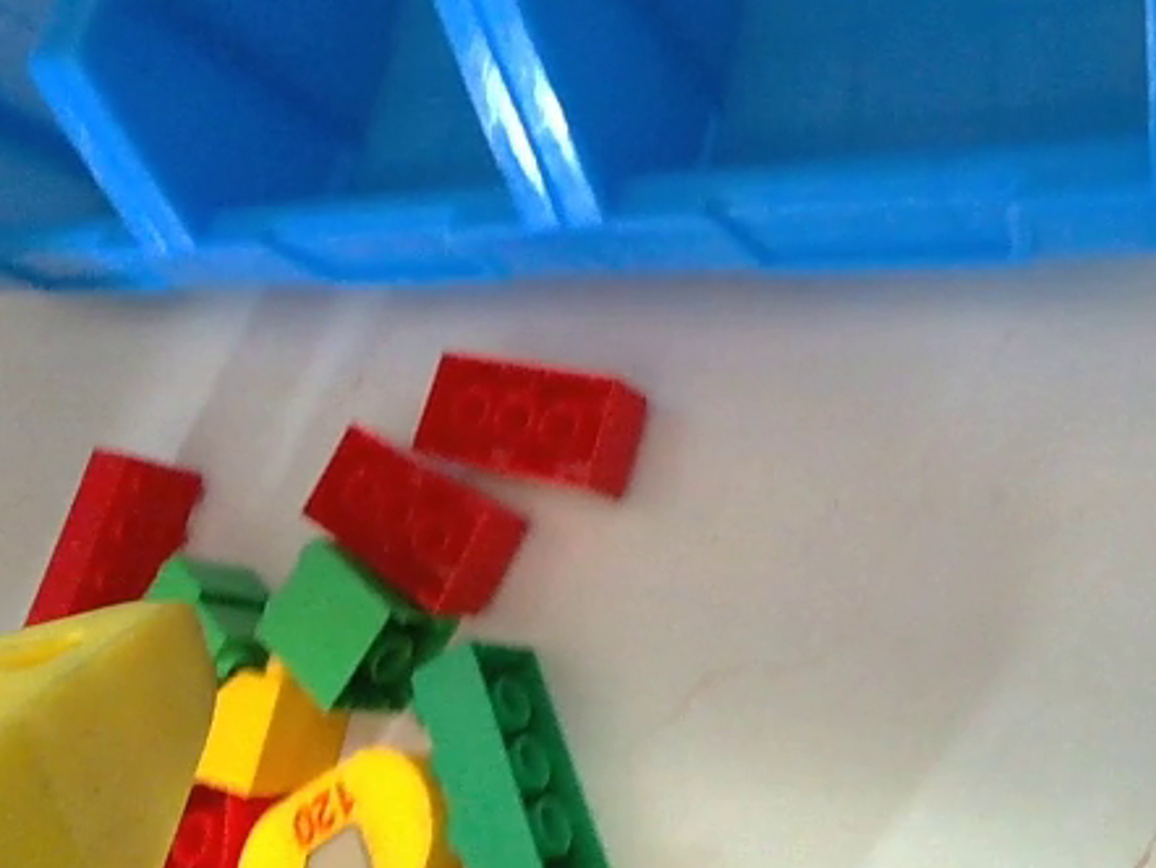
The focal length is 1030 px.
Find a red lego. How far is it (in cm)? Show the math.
Location: (537, 422)
Opposite edges: (520, 474), (542, 367)
Size in pixels = sqrt((542 - 520)^2 + (474 - 367)^2) = 109 px
Real size ≈ 3.1 cm
Distance from the camera = focal length * real size / size in pixels = 1030 * 3.1 / 109 = 29.3 cm
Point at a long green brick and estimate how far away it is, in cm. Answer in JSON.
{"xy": [519, 819], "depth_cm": 24.0}
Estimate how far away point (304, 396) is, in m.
0.36
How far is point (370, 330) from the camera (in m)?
0.36
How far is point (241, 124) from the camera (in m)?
0.34
